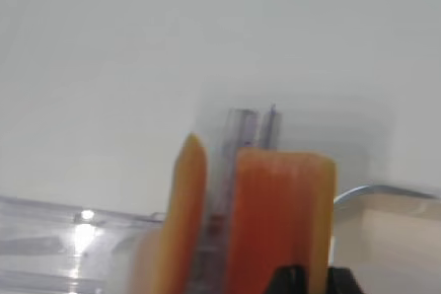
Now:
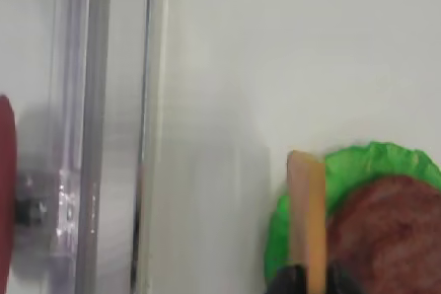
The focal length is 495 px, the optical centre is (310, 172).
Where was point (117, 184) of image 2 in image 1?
out of view
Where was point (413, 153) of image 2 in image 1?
out of view
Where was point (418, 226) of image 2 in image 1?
out of view
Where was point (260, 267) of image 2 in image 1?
out of view
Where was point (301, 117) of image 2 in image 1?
out of view
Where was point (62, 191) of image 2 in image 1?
out of view
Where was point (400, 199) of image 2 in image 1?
out of view
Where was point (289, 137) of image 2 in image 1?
out of view
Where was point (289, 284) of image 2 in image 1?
on the gripper
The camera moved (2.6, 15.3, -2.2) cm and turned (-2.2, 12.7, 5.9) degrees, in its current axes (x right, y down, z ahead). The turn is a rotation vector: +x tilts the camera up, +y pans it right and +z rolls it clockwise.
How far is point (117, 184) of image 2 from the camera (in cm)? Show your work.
Same point in image 1: out of view, so can't triangulate
Depth by eye ≈ 22.9 cm
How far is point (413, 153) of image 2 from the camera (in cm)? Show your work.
Same point in image 1: out of view, so can't triangulate
Depth by eye ≈ 26.6 cm
